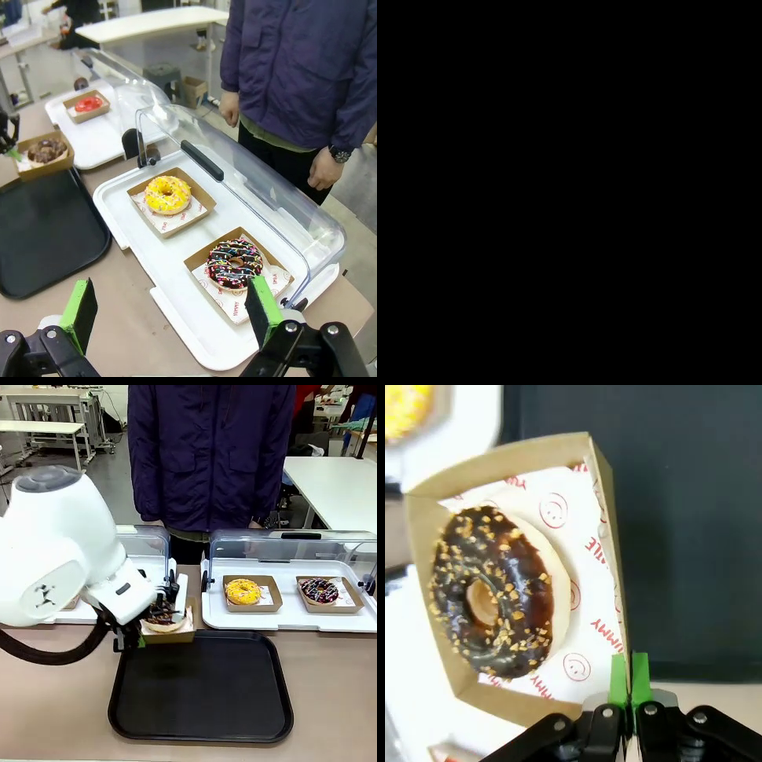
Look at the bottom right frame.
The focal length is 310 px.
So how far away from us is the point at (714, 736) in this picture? About 7.9 centimetres.
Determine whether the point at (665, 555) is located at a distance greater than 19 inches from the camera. No
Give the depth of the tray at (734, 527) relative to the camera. Around 20.4 centimetres.
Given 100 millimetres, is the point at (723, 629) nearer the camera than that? No
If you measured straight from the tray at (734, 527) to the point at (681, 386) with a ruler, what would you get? About 11.9 centimetres, straight-line.
